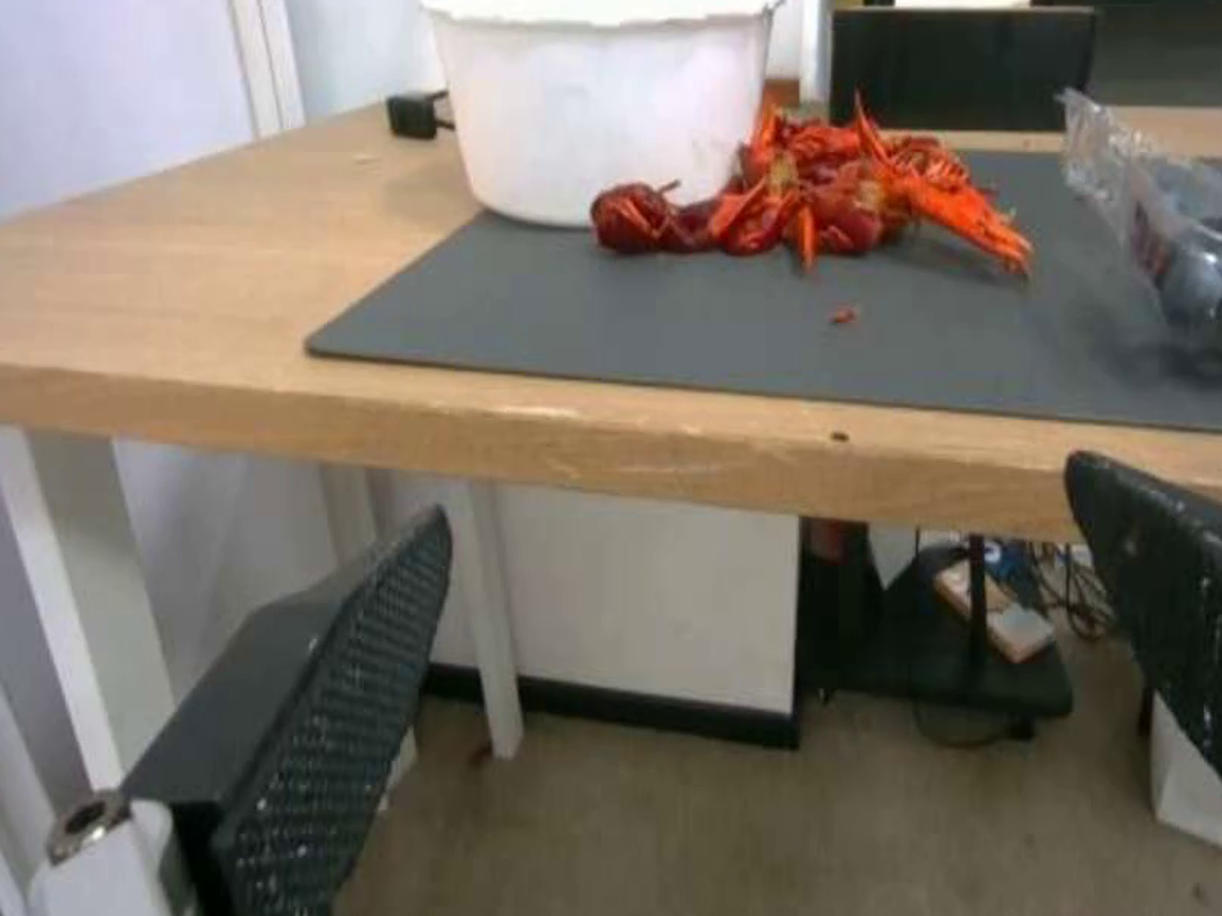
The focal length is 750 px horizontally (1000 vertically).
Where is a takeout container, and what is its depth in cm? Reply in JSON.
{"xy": [588, 87], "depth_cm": 40.0}
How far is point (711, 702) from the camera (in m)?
1.188
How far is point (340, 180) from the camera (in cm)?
56.2
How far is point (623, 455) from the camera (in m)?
0.274
